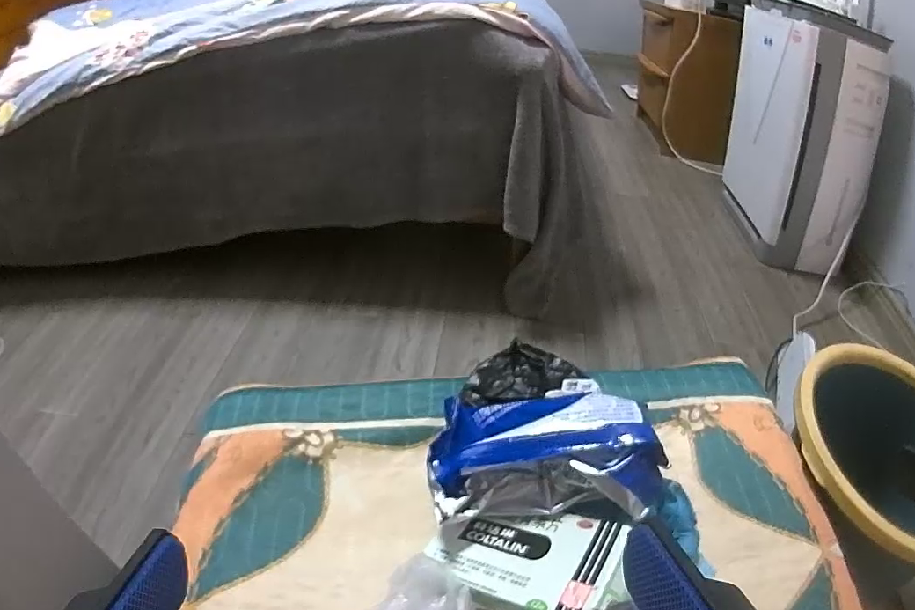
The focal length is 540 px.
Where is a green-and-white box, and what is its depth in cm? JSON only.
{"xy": [530, 554], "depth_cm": 31.2}
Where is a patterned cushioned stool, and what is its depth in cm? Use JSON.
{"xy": [274, 590], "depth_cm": 34.8}
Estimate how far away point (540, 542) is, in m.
0.315
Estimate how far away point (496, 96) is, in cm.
72.5
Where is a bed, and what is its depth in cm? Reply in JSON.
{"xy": [247, 132], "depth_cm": 84.7}
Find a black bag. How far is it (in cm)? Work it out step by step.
Location: (516, 370)
Edges: (468, 377), (571, 362)
Size in pixels = √((571 − 468)² + (377 − 362)²) = 104 px
Physical size ≈ 8.5 cm
Distance = focal length × physical size ÷ size in pixels = 540 × 8.5 ÷ 104 = 44.1 cm
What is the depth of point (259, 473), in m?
0.417
